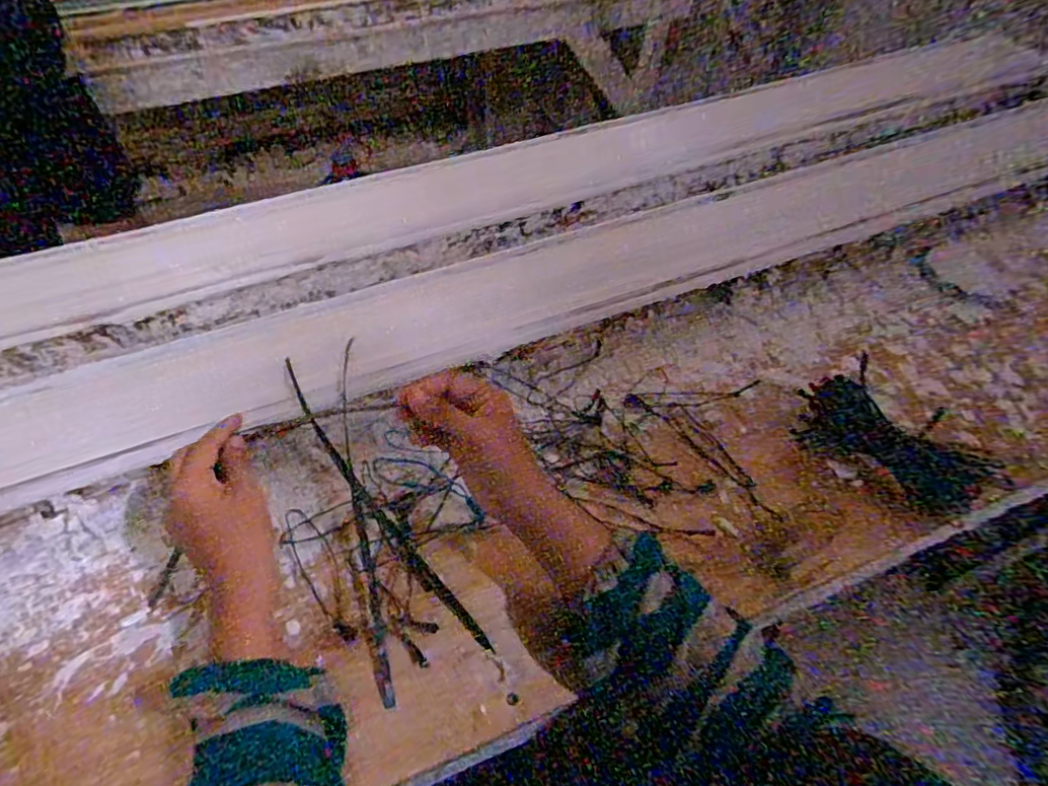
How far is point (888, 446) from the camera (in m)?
0.484
